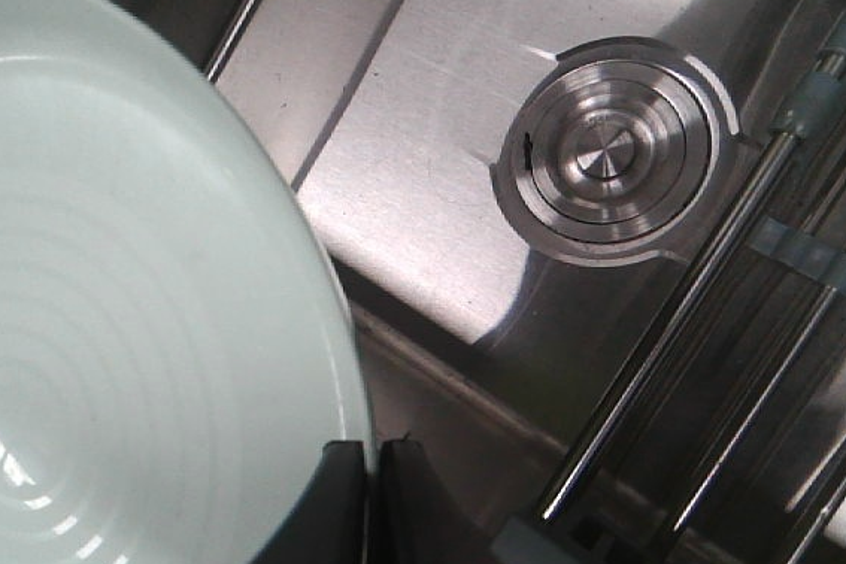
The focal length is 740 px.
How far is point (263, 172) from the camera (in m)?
0.13
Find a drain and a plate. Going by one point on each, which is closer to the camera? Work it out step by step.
Drain: at (609, 148), depth ≈ 45.0 cm
Plate: at (129, 367), depth ≈ 14.1 cm
Compare the depths: 14.1 < 45.0
Answer: plate
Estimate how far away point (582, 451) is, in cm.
25.5
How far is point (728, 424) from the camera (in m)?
0.41
